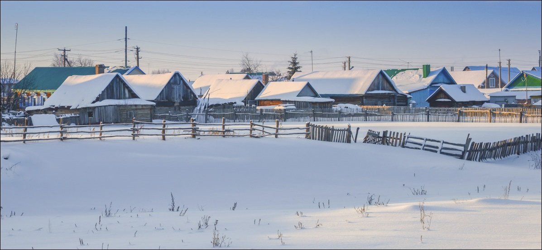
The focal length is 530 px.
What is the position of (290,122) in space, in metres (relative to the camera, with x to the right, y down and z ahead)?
(1.51, -0.17, 40.06)

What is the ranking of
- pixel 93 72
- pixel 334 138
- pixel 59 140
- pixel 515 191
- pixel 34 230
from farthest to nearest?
1. pixel 93 72
2. pixel 334 138
3. pixel 59 140
4. pixel 515 191
5. pixel 34 230

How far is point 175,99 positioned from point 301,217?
3816 cm

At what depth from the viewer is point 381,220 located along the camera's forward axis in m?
8.39

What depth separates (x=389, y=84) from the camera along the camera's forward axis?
6056cm

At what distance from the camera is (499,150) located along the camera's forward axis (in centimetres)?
2123

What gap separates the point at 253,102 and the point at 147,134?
40.4 m

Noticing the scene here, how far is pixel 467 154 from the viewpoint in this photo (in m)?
20.3

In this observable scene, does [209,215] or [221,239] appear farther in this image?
[209,215]

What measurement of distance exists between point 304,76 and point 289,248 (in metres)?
60.5

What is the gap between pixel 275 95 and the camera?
55438 mm

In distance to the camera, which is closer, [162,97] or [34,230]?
[34,230]

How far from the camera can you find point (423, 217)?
8164 millimetres

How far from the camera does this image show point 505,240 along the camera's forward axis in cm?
681

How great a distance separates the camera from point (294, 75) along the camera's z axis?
68.4m

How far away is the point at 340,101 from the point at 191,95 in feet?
66.3

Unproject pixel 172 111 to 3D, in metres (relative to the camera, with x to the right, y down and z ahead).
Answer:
(-8.08, -1.08, 43.41)

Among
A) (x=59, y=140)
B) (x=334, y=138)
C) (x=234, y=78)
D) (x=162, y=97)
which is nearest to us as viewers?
(x=59, y=140)

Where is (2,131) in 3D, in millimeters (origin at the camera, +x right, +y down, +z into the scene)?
(-13046, 331, 25703)

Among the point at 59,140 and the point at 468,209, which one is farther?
the point at 59,140

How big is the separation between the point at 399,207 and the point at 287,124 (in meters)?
28.1

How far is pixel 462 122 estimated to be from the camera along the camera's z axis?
131 feet

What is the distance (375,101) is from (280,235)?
5440cm
